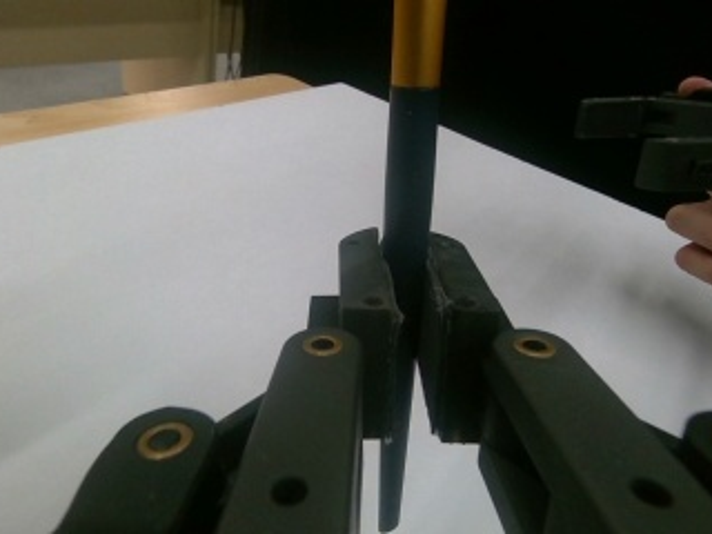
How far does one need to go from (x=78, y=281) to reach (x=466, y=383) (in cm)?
22.8

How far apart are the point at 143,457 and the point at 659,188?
0.242 metres

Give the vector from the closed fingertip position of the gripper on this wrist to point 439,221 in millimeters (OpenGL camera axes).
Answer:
(57, 38, -267)

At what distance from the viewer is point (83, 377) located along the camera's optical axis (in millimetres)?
201

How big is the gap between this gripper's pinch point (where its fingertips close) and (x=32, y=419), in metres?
0.160

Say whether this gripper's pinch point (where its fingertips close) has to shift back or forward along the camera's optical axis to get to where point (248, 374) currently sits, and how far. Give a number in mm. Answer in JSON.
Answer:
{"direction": "forward", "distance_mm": 110}

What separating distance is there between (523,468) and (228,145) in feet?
1.252

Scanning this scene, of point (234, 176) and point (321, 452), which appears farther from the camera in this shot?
point (234, 176)

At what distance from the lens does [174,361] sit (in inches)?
8.60

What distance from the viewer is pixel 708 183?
220mm

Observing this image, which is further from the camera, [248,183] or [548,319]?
[248,183]

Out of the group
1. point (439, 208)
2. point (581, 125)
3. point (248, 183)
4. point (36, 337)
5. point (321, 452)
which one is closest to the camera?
point (321, 452)

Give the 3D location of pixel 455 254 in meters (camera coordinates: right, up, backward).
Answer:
(0.021, 0.003, -0.101)

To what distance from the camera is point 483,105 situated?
3.073 feet

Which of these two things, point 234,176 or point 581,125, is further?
point 234,176

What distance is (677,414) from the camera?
0.260m

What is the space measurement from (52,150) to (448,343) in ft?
1.189

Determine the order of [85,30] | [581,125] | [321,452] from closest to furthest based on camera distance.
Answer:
[321,452] < [581,125] < [85,30]

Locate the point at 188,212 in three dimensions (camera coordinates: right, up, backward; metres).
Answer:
(-0.110, 0.036, -0.315)

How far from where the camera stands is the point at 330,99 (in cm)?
54.8

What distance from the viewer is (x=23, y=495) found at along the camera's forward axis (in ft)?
0.527

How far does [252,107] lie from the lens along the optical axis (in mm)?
483

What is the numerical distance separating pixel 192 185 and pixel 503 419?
1.027 ft

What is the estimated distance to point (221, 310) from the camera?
251mm

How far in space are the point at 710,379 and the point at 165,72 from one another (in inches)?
81.63

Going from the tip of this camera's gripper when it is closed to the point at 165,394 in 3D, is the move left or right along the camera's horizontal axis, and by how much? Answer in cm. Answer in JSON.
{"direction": "left", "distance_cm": 8.9}

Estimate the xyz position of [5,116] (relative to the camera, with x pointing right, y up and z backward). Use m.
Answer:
(-0.303, 0.130, -0.410)
